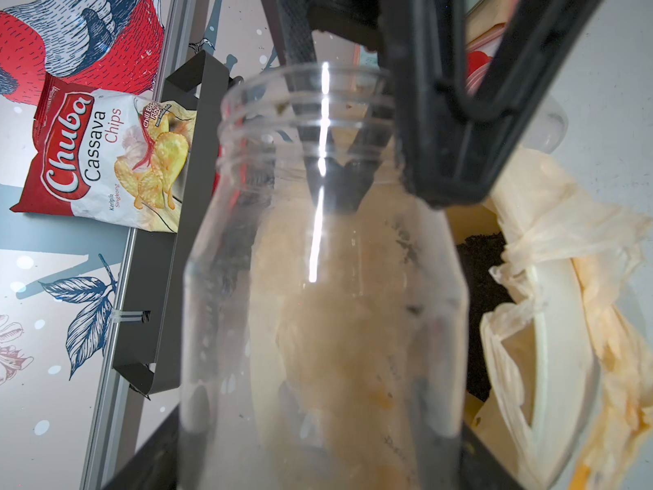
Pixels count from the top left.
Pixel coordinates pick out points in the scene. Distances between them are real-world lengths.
Measure the straight-line distance from the spot at 128,171 to the spot at 101,191. -> Approximately 47 mm.
Give me the direct distance from the spot at 89,30 to the spot at 580,398. -> Approximately 653 mm.
I'd like the distance from the camera to the spot at 580,398. -> Approximately 114 mm.
How far is the spot at 89,30 from me, looking through this camera? -> Approximately 390 mm.
Determine the distance from the spot at 76,342 to the spot at 109,244. -> Approximately 140 mm.
